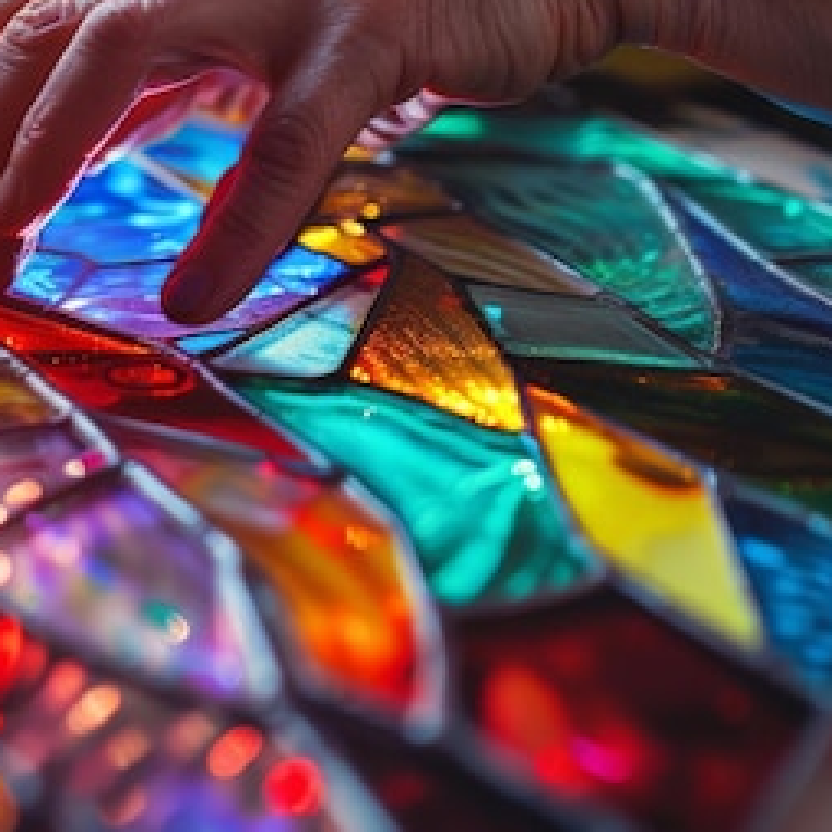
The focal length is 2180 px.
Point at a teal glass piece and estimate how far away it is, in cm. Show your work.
Location: (443, 489)
Edge pixels: (240, 381), (584, 581)
Apparent size = √((584 - 240)² + (581 - 381)²) = 398 px
Physical size ≈ 7.6 cm
Distance = focal length · physical size / apparent size = 2180 · 7.6 / 398 = 41.6 cm
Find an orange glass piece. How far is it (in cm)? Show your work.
Location: (319, 574)
Edge pixels: (135, 430), (437, 712)
Apparent size = √((437 - 135)² + (712 - 430)²) = 413 px
Physical size ≈ 7.2 cm
Distance = focal length · physical size / apparent size = 2180 · 7.2 / 413 = 38.0 cm
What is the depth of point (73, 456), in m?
0.425
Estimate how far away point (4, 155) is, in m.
0.493
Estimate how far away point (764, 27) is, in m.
0.515
